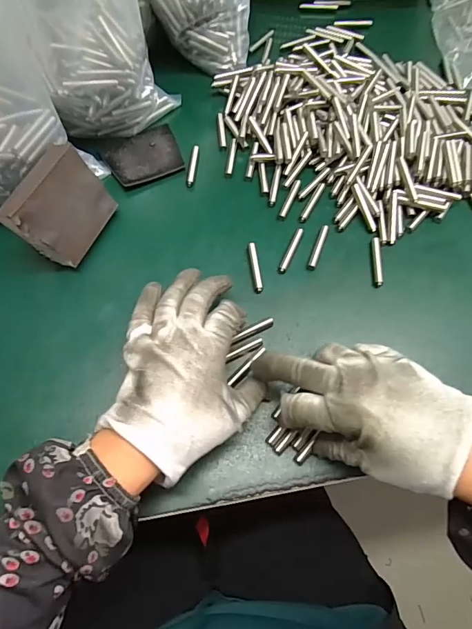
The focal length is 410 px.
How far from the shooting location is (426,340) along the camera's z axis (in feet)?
1.113

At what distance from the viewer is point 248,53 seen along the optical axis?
0.488 metres

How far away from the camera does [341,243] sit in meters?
0.383

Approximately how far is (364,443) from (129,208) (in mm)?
298

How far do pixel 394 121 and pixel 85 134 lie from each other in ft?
1.068

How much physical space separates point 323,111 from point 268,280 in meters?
0.199

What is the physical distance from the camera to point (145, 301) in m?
0.323

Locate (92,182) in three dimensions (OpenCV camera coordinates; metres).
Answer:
(-0.126, -0.116, 0.357)

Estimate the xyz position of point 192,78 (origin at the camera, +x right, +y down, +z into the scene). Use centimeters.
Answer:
(-5.1, -27.7, 47.5)

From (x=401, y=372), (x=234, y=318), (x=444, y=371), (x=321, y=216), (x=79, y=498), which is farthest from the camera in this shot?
(x=321, y=216)

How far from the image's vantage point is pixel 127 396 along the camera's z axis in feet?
0.893

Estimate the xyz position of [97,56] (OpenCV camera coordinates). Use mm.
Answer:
(-126, -235, 369)

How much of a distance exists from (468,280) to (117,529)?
35.0cm

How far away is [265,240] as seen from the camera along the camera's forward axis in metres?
0.383

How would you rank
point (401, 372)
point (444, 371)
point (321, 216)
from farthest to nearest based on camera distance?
point (321, 216), point (444, 371), point (401, 372)

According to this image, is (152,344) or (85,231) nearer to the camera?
(152,344)

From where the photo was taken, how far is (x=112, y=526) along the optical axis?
0.230 m

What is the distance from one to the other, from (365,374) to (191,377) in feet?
0.366

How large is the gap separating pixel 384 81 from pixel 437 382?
14.72 inches

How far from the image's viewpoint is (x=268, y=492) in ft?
0.958

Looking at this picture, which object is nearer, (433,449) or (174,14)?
(433,449)

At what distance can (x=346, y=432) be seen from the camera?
0.815 ft

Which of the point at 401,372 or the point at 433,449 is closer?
the point at 433,449
